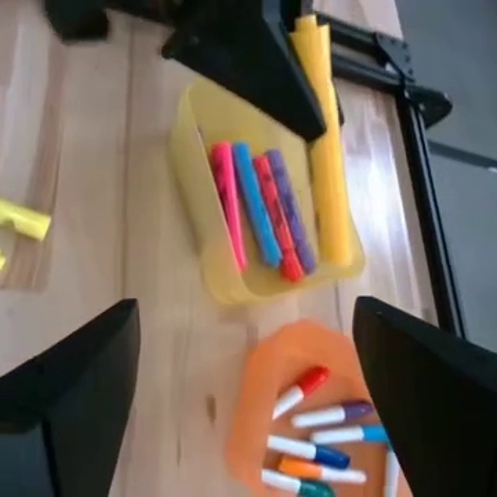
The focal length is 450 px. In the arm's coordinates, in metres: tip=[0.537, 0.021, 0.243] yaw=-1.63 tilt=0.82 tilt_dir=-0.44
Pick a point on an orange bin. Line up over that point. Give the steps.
Orange bin: pixel (261, 392)
Spot straight below the gripper: (99, 394)
Offset right in the image ≈ 0.125 m
Offset up in the image ≈ 0.004 m
Image right, in the arm's axes = (cos(yaw), sin(yaw)) = (cos(-1.63), sin(-1.63)) = (-0.059, -0.998)
Image up, in the arm's axes = (-sin(yaw), cos(yaw)) = (0.998, -0.059)
Move = offset right * image right + offset up * image up = 0.125 * (-0.059, -0.998) + 0.004 * (0.998, -0.059) = (-0.003, -0.125) m
Goal = tip + move = (0.537, 0.021) + (-0.003, -0.125) = (0.534, -0.104) m
Length of the move = sqrt((-0.003)^2 + (-0.125)^2) = 0.125 m
Lined up before moving (within 0.02 m)? 0.125 >= 0.02, so no
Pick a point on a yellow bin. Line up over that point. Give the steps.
Yellow bin: pixel (261, 214)
Spot straight below the gripper: (99, 394)
Offset right in the image ≈ 0.127 m
Offset up in the image ≈ 0.161 m
Image right, in the arm's axes = (cos(yaw), sin(yaw)) = (cos(-1.63), sin(-1.63)) = (-0.059, -0.998)
Image up, in the arm's axes = (-sin(yaw), cos(yaw)) = (0.998, -0.059)
Move = offset right * image right + offset up * image up = 0.127 * (-0.059, -0.998) + 0.161 * (0.998, -0.059) = (0.153, -0.136) m
Goal = tip + move = (0.537, 0.021) + (0.153, -0.136) = (0.690, -0.115) m
Length of the move = sqrt(0.153^2 + (-0.136)^2) = 0.205 m
Lined up before moving (within 0.02 m)? 0.205 >= 0.02, so no
